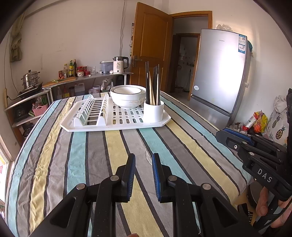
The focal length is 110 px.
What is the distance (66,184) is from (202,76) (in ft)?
3.984

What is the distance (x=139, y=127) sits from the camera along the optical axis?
0.342 metres

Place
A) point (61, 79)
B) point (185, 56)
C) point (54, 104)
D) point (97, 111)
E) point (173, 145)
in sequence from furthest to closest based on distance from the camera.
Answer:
point (185, 56) > point (61, 79) > point (54, 104) > point (97, 111) > point (173, 145)

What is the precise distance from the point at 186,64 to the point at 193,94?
3087 mm

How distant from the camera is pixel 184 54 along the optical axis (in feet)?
10.216

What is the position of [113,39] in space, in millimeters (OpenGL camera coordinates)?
(-494, 1430, -1345)

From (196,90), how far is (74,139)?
1.130m

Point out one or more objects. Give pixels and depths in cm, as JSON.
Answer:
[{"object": "white round cup", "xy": [154, 111], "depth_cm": 35.4}, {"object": "white slotted drying tray", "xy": [117, 126], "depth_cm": 34.3}]

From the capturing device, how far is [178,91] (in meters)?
3.511

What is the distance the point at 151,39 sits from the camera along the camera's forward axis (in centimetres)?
135.9

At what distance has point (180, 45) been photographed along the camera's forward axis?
9.304 ft

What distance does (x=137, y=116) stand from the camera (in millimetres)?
409

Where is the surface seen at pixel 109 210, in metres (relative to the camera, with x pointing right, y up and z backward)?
(-0.019, -0.046, -0.047)

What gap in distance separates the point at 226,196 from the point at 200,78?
107.4 cm

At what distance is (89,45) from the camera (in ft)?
3.926

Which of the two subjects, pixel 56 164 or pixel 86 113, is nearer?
pixel 56 164

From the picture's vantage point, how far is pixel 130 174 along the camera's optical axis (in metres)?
0.084

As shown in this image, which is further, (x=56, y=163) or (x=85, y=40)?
(x=85, y=40)
